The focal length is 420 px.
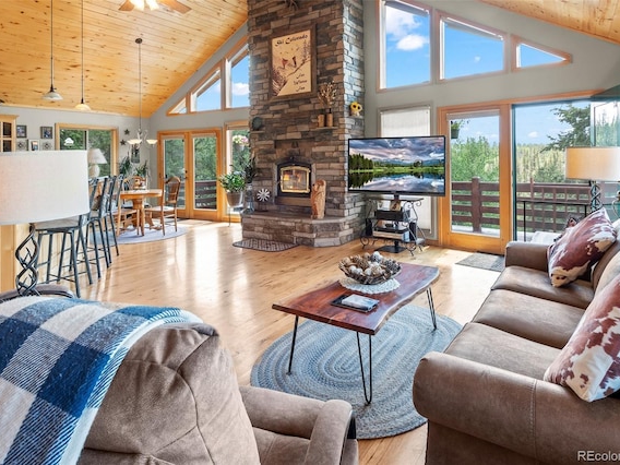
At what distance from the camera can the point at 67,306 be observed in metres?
0.71

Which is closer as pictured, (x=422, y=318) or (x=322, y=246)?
(x=422, y=318)

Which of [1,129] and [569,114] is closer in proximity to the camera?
[569,114]

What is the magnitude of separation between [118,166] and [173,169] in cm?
127

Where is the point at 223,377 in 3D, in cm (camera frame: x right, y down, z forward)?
(-14, 23, 66)

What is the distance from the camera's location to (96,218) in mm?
4674

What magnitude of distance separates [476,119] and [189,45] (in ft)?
18.7

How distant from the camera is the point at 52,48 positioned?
22.4 feet

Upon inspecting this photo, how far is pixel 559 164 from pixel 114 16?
7.08 metres

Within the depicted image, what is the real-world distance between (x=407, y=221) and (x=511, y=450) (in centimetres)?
471

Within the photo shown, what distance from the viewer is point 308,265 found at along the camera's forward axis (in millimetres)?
5220

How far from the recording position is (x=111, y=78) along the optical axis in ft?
27.0

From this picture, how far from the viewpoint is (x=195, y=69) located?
29.6ft

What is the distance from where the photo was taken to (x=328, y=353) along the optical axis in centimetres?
273

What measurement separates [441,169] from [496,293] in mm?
3375

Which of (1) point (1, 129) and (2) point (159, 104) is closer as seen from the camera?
(1) point (1, 129)

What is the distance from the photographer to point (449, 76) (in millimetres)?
6048

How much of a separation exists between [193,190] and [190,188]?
0.10 m

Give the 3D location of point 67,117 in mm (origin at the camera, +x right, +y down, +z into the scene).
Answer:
(-5191, -2460, 8731)

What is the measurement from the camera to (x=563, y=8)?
451cm

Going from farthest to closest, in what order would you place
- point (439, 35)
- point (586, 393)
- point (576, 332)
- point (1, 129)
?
point (1, 129) → point (439, 35) → point (576, 332) → point (586, 393)

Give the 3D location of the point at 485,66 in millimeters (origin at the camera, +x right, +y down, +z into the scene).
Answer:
(2407, -2292, 5782)

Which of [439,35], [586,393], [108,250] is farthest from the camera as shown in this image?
[439,35]
